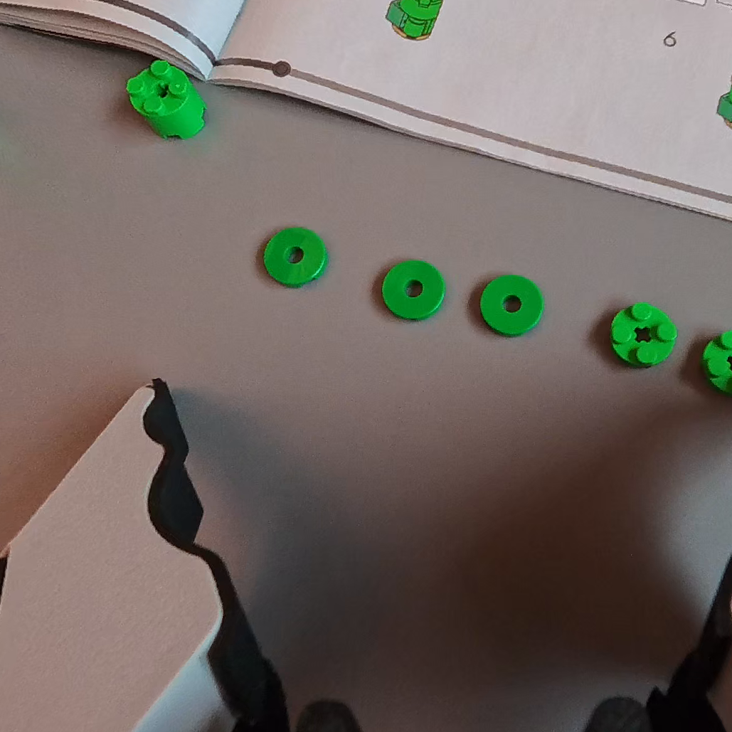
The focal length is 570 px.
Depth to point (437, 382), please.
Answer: 14.3cm
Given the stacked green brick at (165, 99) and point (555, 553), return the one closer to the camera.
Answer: Point (555, 553)
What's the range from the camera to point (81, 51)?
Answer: 19.2cm
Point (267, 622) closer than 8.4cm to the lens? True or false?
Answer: False
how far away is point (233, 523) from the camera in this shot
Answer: 14.4cm
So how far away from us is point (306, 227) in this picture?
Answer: 16.2cm
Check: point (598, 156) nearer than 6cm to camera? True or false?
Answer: False
